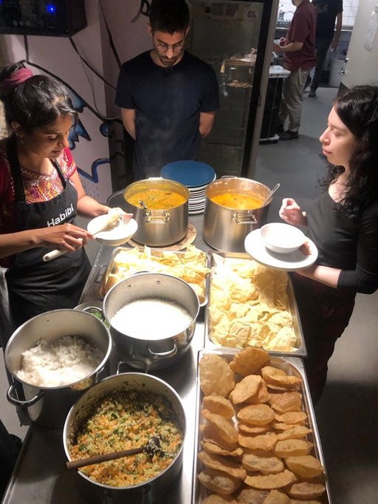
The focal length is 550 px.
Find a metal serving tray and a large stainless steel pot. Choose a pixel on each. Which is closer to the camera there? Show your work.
Metal serving tray: at (153, 253), depth ≈ 217.7 cm
Large stainless steel pot: at (52, 330), depth ≈ 171.5 cm
Compare the depths: 171.5 < 217.7
Closer to the camera: large stainless steel pot
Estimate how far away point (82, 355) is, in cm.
168.5
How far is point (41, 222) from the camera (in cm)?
204.8
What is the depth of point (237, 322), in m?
1.893
